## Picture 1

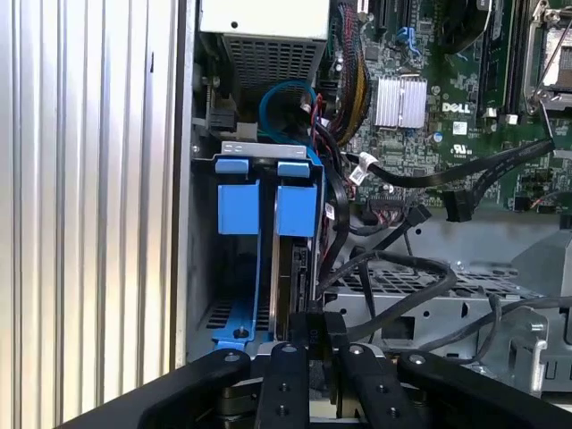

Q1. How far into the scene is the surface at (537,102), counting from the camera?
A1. Around 31.8 cm.

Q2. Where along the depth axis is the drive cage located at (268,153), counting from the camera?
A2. The camera is 18.3 cm from the drive cage located at (268,153).

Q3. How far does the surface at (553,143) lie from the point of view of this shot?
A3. Maybe 19.1 cm.

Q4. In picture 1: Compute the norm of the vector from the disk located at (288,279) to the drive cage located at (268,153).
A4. They're about 6.9 cm apart.

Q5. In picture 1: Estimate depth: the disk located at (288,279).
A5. About 19.4 cm from the camera.

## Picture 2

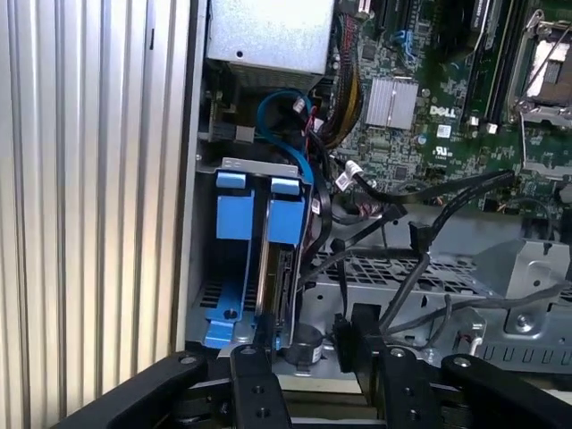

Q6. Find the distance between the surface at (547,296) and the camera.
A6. 26.4 cm, roughly.

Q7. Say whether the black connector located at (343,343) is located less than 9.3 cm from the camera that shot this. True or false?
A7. false

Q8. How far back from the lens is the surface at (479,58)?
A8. Maybe 32.2 cm.

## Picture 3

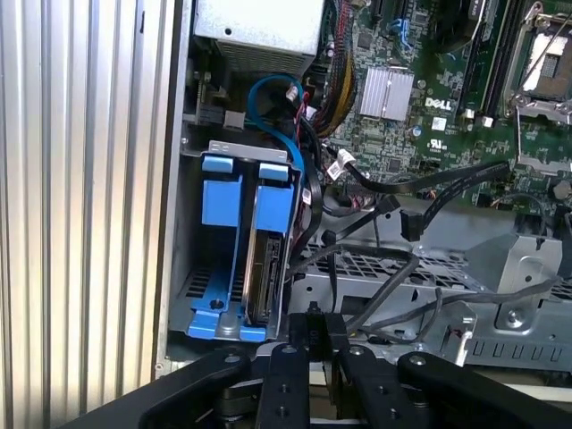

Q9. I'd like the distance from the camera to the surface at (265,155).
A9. Depth: 19.9 cm.

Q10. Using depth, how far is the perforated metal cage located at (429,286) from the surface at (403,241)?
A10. Looks like 9.2 cm.

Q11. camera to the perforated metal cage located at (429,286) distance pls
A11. Maybe 29.1 cm.

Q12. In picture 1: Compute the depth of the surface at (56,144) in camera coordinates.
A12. Depth: 32.5 cm.

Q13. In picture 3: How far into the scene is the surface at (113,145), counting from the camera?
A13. That's 33.8 cm.

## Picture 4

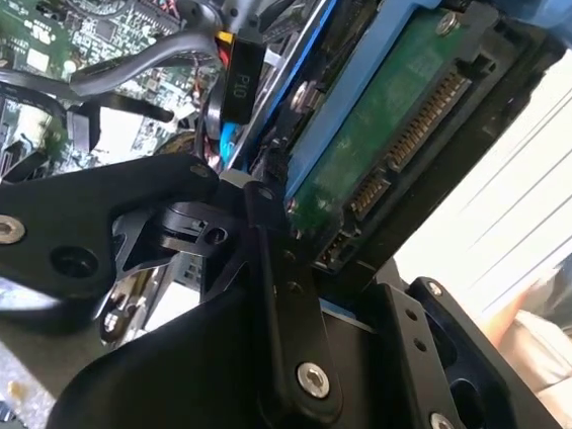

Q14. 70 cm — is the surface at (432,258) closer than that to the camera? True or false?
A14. true

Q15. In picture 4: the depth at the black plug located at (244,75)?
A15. Approximately 9.6 cm.

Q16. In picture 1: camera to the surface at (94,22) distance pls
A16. It's 31.9 cm away.

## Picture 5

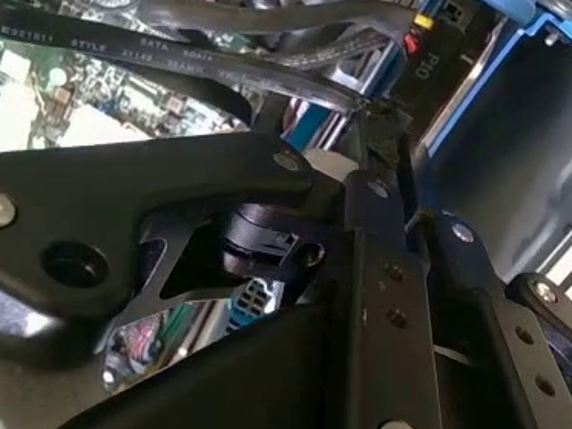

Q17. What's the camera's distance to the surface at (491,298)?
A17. Maybe 9.9 cm.

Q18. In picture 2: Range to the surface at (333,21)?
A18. I'd estimate 18.4 cm.

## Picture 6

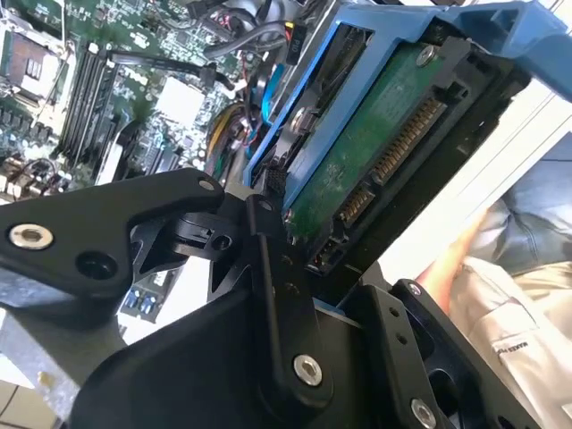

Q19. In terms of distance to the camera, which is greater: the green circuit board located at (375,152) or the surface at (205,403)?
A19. the green circuit board located at (375,152)

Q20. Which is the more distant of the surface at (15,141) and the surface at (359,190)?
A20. The more distant is the surface at (15,141).

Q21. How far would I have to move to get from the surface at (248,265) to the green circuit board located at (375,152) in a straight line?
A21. Roughly 4.6 cm.

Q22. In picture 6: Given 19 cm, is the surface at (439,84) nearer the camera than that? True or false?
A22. true

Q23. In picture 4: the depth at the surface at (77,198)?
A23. Estimated at 7.7 cm.

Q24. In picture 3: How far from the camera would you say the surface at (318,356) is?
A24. I'd say 14.3 cm.

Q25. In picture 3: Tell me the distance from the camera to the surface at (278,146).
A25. 25.2 cm from the camera.

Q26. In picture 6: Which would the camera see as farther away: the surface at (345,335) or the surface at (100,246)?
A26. Probably the surface at (345,335).

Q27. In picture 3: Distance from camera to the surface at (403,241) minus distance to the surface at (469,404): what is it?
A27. 28.8 cm behind.

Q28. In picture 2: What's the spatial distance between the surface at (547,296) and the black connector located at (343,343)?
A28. About 20.7 cm.

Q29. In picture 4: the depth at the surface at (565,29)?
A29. Maybe 7.1 cm.

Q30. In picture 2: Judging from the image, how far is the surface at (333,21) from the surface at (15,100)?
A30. Roughly 31.3 cm in a straight line.

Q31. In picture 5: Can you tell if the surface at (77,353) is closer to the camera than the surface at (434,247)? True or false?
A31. true

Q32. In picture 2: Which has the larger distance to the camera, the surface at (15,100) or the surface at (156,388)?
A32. Probably the surface at (15,100).

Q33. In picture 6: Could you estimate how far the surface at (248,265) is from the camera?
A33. The depth is 9.1 cm.

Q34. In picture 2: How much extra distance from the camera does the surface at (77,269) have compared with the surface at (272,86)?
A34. About 12.8 cm.

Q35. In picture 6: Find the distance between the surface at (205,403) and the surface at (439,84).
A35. Roughly 8.3 cm in a straight line.

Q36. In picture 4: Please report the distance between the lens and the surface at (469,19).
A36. 8.2 cm.

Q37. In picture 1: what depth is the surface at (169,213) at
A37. The camera is 33.7 cm from the surface at (169,213).

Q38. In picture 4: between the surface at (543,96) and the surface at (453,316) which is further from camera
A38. It's the surface at (543,96).

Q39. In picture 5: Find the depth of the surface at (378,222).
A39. Somewhere near 10.8 cm.

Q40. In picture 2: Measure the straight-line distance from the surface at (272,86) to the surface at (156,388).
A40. About 20.0 cm, straight-line.

